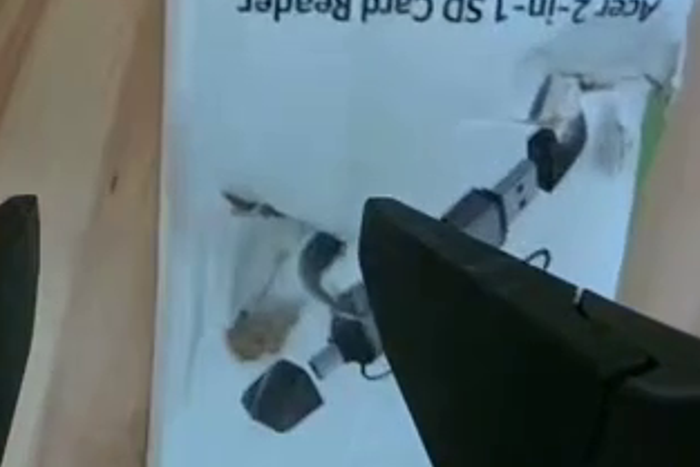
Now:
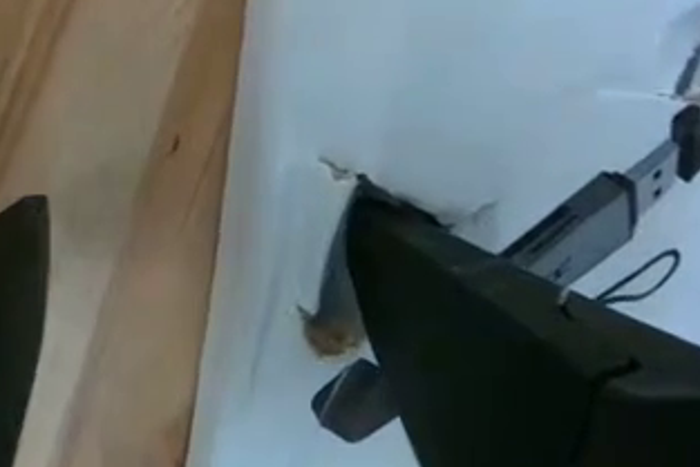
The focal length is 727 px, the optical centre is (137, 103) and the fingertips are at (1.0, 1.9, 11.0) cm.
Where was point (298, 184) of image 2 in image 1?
[214, 215]
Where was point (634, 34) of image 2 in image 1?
[485, 72]
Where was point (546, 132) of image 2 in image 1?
[414, 154]
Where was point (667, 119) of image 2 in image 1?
[523, 141]
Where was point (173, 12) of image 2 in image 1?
[104, 71]
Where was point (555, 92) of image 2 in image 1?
[419, 120]
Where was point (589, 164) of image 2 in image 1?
[461, 180]
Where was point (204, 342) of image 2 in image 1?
[154, 348]
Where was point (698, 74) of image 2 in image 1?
[548, 101]
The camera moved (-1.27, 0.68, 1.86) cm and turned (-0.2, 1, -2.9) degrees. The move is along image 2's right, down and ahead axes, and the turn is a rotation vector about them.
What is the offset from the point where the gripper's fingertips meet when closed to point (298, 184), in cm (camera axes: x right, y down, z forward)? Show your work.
In image 1: (214, 215)
Lens distortion: small
Without the rotation = (214, 215) rotated by (0.2, -1, 2.9) degrees = (195, 216)
Parallax in x = 195 − 298 = -103 px
Pixels from centre = 195 − 137 = 58 px
Depth = (focal length × move right − pixels from centre × move ahead) ÷ parallax = (727 × (-1.27) − 58 × 1.86) ÷ (-103) = (-923.29 − 107.88) ÷ (-103) = -1031.17 ÷ (-103) = 10.0 cm
Right of the camera = (x − centre x) × depth ÷ focal length = (298 − 137) × 10.0 ÷ 727 = 2.2 cm
Down from the camera = (y − centre y) × depth ÷ focal length = (184 − 103) × 10.0 ÷ 727 = 1.1 cm
From the fingertips = (right, down, depth) − fingertips = (2.2, 1.1, 10.0) − (1.0, 1.9, 11.0) = (1.2, -0.8, -1.0) cm
If I closed now, would that point be between the fingertips? maybe
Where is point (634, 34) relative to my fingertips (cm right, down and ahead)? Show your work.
In image 1: (485, 72)
Lens distortion: small
Without the rotation = (485, 72) rotated by (0.2, -1, 2.9) degrees = (471, 87)
Parallax in x = 471 − 634 = -163 px
Pixels from centre = 471 − 137 = 334 px
Depth = (focal length × move right − pixels from centre × move ahead) ÷ parallax = (727 × (-1.27) − 334 × 1.86) ÷ (-163) = (-923.29 − 621.24) ÷ (-163) = -1544.53 ÷ (-163) = 9.5 cm
Right of the camera = (x − centre x) × depth ÷ focal length = (634 − 137) × 9.5 ÷ 727 = 6.5 cm
Down from the camera = (y − centre y) × depth ÷ focal length = (34 − 103) × 9.5 ÷ 727 = -0.9 cm
From the fingertips = (right, down, depth) − fingertips = (6.5, -0.9, 9.5) − (1.0, 1.9, 11.0) = (5.5, -2.8, -1.5) cm
If I closed now, would that point be between the fingertips? no
